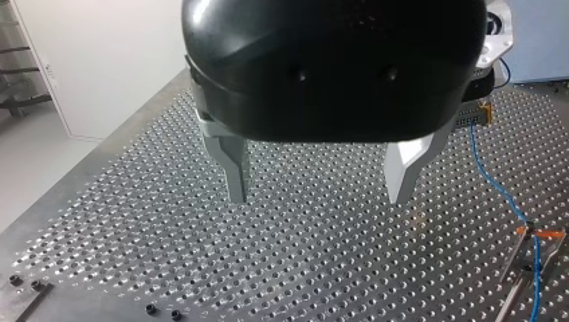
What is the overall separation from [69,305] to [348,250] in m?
0.32

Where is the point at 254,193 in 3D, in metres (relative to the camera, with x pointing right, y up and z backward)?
(-0.050, -0.029, -0.585)

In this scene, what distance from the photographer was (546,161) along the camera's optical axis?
24.55 inches

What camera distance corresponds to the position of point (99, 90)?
6.097 feet

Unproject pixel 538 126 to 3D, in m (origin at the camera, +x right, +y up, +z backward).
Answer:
(0.429, 0.081, -0.703)

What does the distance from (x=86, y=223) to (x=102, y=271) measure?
95 mm

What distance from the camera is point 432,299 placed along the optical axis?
43.7 centimetres

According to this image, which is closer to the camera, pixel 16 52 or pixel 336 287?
pixel 336 287

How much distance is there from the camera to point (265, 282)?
0.46 metres

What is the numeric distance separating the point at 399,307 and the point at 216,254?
219 mm

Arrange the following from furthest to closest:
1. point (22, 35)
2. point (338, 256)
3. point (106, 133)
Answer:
point (22, 35) > point (106, 133) > point (338, 256)

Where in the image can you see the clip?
(521, 259)

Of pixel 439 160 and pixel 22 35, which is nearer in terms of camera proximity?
pixel 439 160

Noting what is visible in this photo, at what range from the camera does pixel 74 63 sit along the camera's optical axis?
70.66 inches

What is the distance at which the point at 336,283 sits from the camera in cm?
45.8

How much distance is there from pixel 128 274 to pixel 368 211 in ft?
1.02

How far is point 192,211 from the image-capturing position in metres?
0.56

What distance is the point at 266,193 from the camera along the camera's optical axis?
1.918 ft

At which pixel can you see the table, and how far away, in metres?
(302, 262), 0.483 metres
